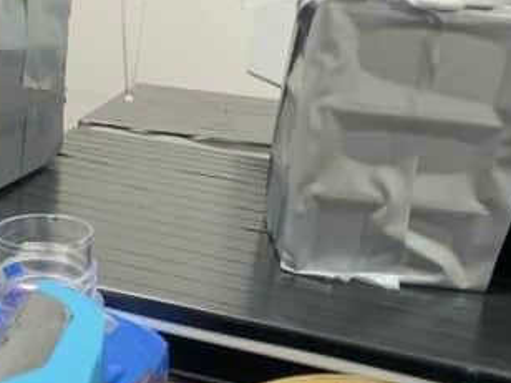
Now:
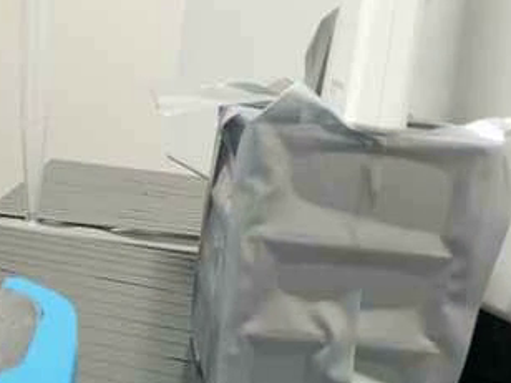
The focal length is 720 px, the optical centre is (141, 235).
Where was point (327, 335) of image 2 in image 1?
[385, 197]
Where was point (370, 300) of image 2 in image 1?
[426, 166]
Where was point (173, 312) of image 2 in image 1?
[249, 198]
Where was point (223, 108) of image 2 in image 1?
[300, 0]
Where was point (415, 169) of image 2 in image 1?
[472, 44]
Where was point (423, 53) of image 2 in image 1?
out of view
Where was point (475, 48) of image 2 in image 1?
out of view
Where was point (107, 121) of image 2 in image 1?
[188, 54]
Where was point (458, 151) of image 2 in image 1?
out of view
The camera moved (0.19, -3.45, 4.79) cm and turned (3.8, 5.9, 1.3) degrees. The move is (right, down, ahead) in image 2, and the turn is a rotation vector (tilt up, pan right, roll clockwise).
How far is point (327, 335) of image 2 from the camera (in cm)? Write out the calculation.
Match in image 1: (385, 197)
Lens distortion: small
Corrected for the turn = (385, 197) rotated by (-3.8, -5.9, -1.3) degrees = (304, 241)
Shift in y = 241 - 335 = -94 px
Pixels from centre = 241 - 235 = 6 px
Depth = (focal length * move down - pixels from centre * move ahead) / shift = (720 * (-3.45) - 6 * 4.79) / (-94) = (-2484 - 28.74) / (-94) = -2512.74 / (-94) = 26.7 cm
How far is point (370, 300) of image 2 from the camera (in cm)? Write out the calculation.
Match in image 1: (426, 166)
Lens distortion: small
Corrected for the turn = (426, 166) rotated by (-3.8, -5.9, -1.3) degrees = (341, 210)
Shift in y = 210 - 300 = -90 px
Pixels from centre = 210 - 235 = -25 px
Depth = (focal length * move down - pixels from centre * move ahead) / shift = (720 * (-3.45) - (-25) * 4.79) / (-90) = (-2484 - (-119.75)) / (-90) = -2364.25 / (-90) = 26.3 cm
